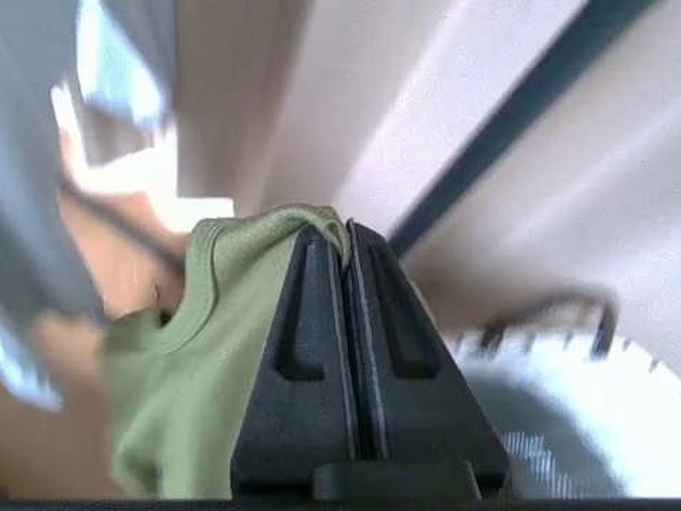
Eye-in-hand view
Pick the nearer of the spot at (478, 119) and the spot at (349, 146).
The spot at (478, 119)

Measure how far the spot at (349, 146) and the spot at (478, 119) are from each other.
~171 mm

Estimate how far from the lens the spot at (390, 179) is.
~580 mm

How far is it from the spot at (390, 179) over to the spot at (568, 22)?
~256 mm

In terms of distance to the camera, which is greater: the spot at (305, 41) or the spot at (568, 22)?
The spot at (305, 41)

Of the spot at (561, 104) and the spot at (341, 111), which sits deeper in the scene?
The spot at (341, 111)

